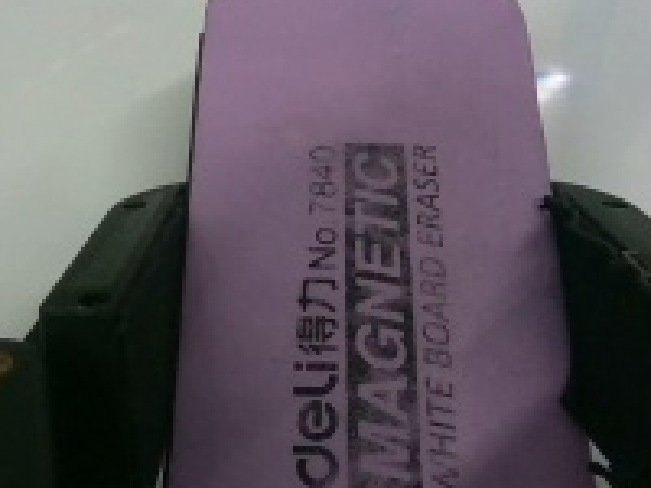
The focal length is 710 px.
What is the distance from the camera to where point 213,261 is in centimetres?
8.4

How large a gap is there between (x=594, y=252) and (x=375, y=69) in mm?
37

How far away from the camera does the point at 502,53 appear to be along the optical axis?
9.7 centimetres

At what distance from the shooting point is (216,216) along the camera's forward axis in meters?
0.086

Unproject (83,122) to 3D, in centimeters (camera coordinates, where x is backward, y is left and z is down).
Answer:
(-13.9, 4.9, -2.5)

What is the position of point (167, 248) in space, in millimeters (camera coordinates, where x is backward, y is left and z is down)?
(-80, 18, 1)

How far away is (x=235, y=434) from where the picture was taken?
7.7 cm

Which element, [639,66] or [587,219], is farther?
[639,66]

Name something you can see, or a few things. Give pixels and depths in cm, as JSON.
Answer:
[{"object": "purple whiteboard eraser", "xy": [375, 297], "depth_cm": 8.3}]

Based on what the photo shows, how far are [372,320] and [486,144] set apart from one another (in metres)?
0.028

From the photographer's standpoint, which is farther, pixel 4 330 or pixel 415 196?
pixel 4 330

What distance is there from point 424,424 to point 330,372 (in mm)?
12

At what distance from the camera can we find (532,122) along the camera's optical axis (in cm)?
9.4

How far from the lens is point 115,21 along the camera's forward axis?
148mm

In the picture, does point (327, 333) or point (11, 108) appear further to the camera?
point (11, 108)

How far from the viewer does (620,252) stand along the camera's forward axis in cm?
7.6

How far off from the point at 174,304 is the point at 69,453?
20mm

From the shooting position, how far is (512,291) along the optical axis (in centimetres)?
8.5
